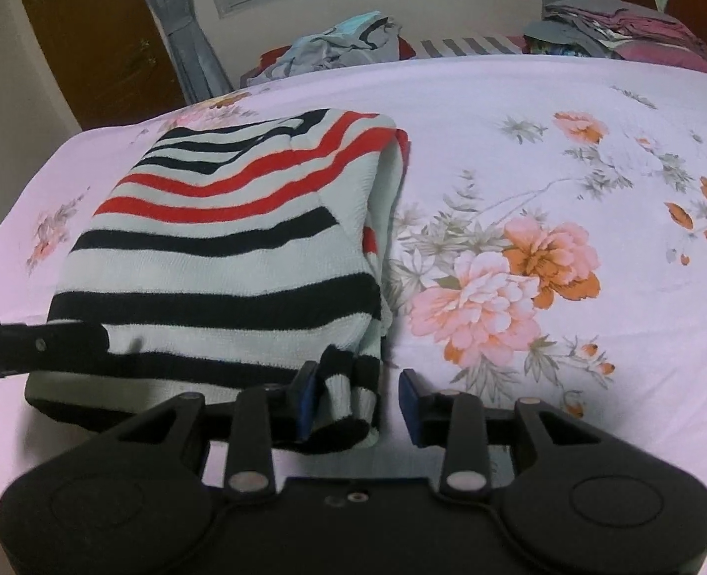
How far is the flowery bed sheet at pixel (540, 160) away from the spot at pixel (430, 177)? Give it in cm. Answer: 8.5 cm
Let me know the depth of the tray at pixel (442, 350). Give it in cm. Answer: no tray in this image
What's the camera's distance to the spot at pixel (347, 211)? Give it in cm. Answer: 19.2 cm
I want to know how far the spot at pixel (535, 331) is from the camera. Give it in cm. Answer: 15.3 cm
